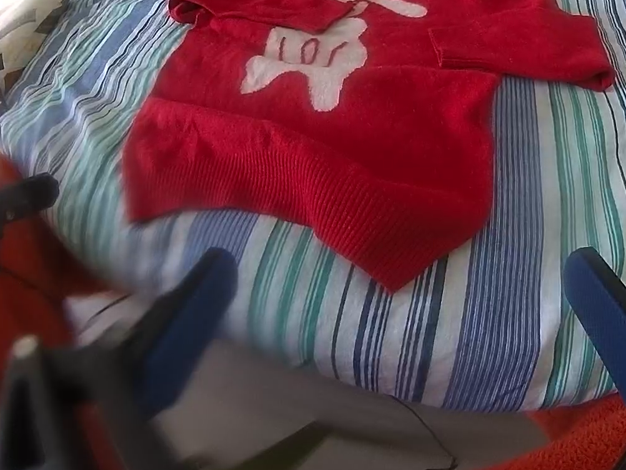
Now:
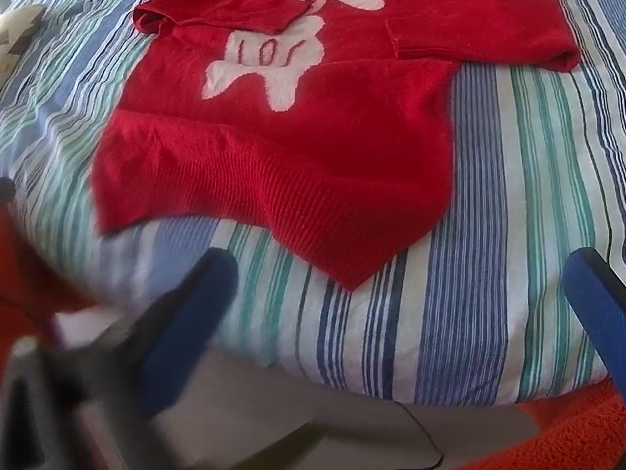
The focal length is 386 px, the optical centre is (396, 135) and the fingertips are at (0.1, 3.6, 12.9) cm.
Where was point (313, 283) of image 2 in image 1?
[354, 283]
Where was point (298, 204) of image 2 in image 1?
[342, 205]
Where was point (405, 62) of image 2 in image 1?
[449, 71]
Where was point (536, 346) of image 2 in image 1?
[565, 354]
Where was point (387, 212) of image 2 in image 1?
[431, 218]
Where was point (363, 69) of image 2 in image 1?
[407, 76]
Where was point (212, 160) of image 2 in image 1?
[253, 155]
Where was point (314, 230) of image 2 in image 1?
[358, 232]
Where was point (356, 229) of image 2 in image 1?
[401, 232]
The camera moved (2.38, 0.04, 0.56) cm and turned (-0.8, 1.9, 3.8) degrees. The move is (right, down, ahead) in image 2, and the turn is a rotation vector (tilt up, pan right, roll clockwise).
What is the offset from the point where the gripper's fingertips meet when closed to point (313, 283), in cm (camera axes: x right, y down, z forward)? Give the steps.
Same point in image 1: (354, 283)
Lens distortion: too large to triangulate
Depth by eye ≈ 22.7 cm
Right of the camera ≈ -5.3 cm
Down from the camera ≈ 9.4 cm
Offset = (right, down, depth) − fingertips = (-5.3, 9.4, 22.7) − (0.1, 3.6, 12.9) = (-5.4, 5.8, 9.8) cm
Is that point where the fingertips would close? no
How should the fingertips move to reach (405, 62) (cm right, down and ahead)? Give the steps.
Same point in image 1: (449, 71)
Lens distortion: small
Corrected for the turn = (449, 71) rotated by (0.8, -1.9, -3.8) degrees = (432, 63)
Shift in x = 432 − 405 = 27 px
Pixels from centre = 432 − 396 = 36 px
Depth = (focal length × move right − pixels from centre × move ahead) ÷ shift = (386 × 2.38 − 36 × 0.56) ÷ 27 = (918.68 − 20.16) ÷ 27 = 898.52 ÷ 27 = 33.3 cm
Right of the camera = (x − centre x) × depth ÷ focal length = (405 − 396) × 33.3 ÷ 386 = 0.8 cm
Down from the camera = (y − centre y) × depth ÷ focal length = (62 − 135) × 33.3 ÷ 386 = -6.3 cm
Offset = (right, down, depth) − fingertips = (0.8, -6.3, 33.3) − (0.1, 3.6, 12.9) = (0.7, -9.9, 20.4) cm
Is that point where the fingertips would close? no
